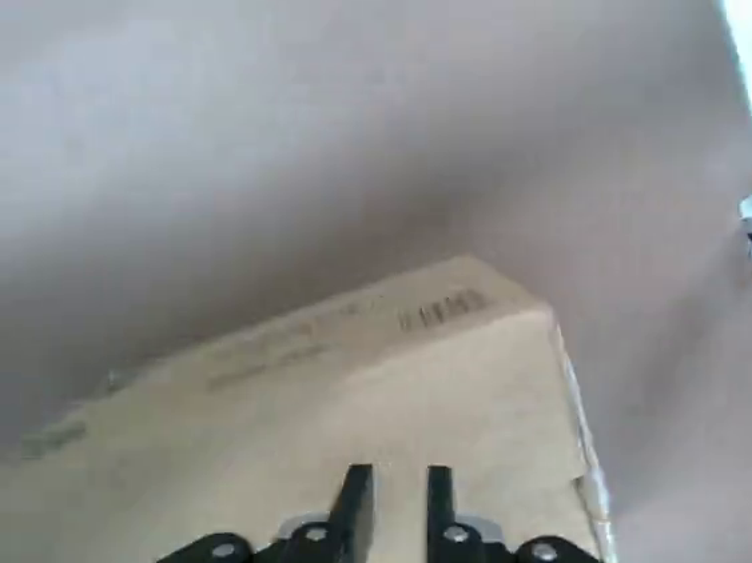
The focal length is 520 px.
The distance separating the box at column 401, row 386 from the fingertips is 4.9in.
